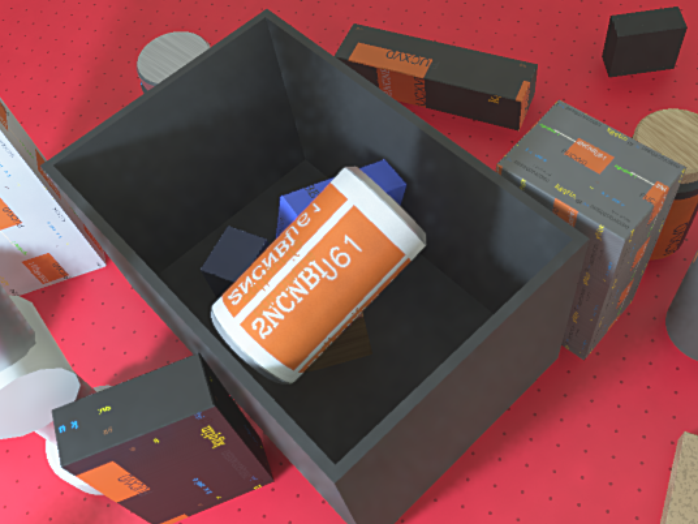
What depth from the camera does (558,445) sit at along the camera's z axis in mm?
545

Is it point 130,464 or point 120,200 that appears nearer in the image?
point 130,464

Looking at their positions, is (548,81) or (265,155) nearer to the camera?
(265,155)

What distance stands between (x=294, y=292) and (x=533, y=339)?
167mm

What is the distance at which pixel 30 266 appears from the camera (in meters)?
0.65

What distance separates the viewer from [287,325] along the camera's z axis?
42.1cm

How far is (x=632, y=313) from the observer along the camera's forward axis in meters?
0.59

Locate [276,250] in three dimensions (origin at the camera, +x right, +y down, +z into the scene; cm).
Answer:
(-4.1, -0.6, 43.2)

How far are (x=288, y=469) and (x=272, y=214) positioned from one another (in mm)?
231

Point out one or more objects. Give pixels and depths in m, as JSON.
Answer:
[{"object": "box", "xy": [163, 443], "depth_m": 0.440}]

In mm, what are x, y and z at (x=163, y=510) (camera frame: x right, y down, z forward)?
(-127, 170, 524)

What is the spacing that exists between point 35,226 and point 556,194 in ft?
1.33

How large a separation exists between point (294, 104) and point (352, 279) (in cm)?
26.3

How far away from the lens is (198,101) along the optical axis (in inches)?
22.54

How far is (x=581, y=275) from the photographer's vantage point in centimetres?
49.1

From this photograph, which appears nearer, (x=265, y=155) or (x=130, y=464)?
(x=130, y=464)

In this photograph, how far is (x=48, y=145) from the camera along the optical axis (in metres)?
0.76

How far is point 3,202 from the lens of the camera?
57.9 centimetres
